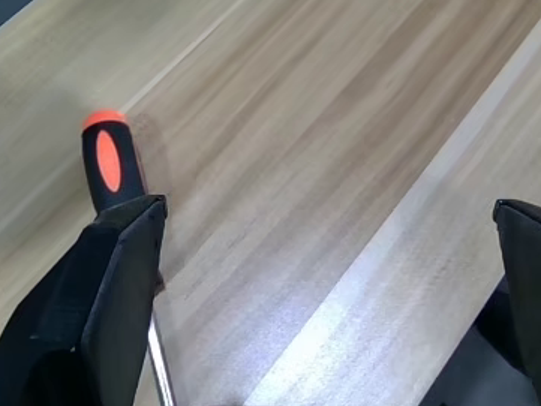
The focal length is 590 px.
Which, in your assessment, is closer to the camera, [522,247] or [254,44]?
[522,247]

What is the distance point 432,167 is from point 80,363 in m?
0.213

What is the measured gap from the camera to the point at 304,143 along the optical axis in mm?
278

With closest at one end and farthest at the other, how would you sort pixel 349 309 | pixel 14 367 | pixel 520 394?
pixel 14 367
pixel 349 309
pixel 520 394

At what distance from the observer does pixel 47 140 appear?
0.293m

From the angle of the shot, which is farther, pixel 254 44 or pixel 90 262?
pixel 254 44

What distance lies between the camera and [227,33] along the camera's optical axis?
1.027 feet

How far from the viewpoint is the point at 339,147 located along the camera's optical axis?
27.5cm

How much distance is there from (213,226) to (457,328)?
4.38 inches

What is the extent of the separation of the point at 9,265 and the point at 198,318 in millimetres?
90

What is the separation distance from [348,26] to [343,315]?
0.155 meters

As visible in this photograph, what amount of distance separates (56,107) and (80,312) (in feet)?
0.786

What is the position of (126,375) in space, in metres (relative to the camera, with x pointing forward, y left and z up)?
(0.099, 0.024, -0.028)

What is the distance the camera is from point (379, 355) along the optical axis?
0.756ft

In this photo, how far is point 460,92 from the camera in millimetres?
283

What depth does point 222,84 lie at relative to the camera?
11.73 inches

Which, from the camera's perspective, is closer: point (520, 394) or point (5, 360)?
point (5, 360)

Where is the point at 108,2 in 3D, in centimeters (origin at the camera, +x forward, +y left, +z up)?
(33.1, 9.1, 11.3)

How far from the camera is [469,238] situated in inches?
9.78

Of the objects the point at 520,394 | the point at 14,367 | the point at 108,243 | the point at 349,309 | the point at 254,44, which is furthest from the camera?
the point at 520,394

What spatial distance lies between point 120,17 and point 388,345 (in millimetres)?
225

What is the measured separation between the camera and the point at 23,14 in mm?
332

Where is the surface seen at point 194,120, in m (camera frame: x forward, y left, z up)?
(0.290, 0.038, 0.041)
